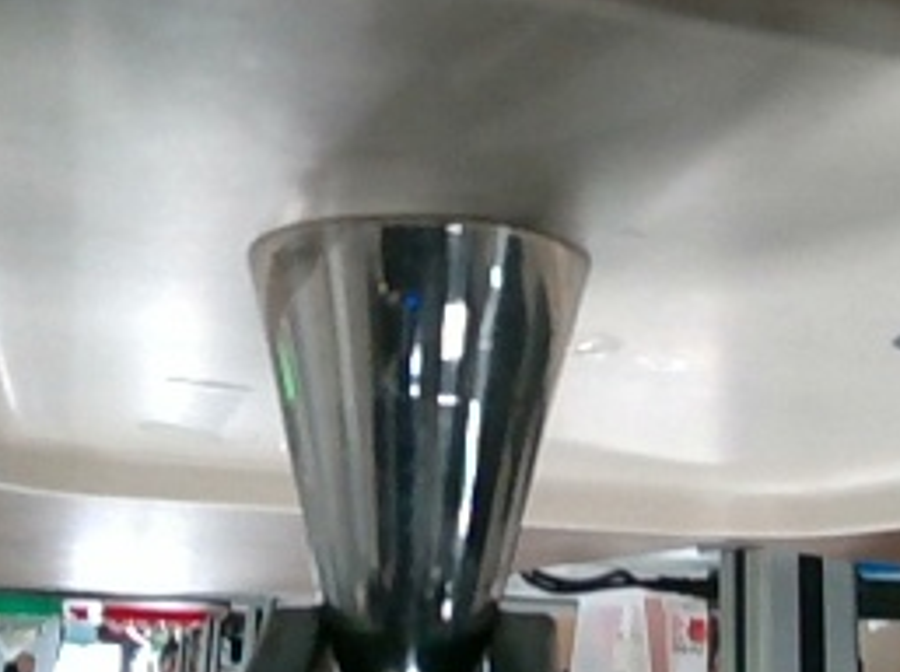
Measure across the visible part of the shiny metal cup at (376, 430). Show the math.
Actual size ≈ 4.5 cm
Edge pixels: (329, 618), (429, 221)
Apparent size = √((429 - 329)² + (618 - 221)²) = 409 px
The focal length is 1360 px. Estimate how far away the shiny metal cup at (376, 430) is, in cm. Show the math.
Depth = focal length × actual size / apparent size = 1360 × 4.5 / 409 = 15.0 cm
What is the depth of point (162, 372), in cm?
22.7
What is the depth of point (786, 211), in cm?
14.0
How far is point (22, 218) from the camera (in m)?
0.148
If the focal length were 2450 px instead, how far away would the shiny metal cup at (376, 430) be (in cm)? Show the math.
Depth = focal length × actual size / apparent size = 2450 × 4.5 / 409 = 27.0 cm
